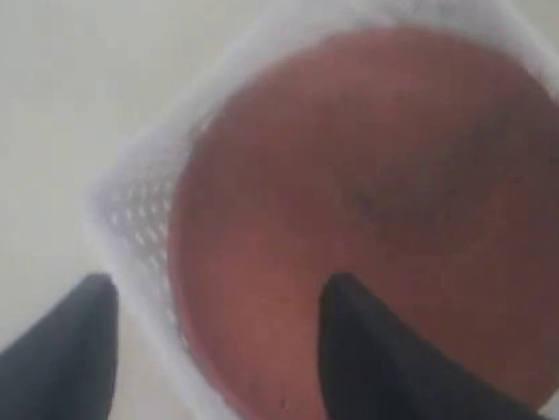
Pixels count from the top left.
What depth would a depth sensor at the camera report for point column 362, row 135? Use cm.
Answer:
22.5 centimeters
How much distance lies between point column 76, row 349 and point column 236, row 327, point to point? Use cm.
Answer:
13.9 centimeters
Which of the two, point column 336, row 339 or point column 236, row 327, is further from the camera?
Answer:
point column 236, row 327
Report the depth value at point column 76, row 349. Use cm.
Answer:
8.8 centimeters
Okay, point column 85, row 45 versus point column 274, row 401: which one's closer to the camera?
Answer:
point column 274, row 401
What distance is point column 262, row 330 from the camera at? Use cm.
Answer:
22.6 centimeters
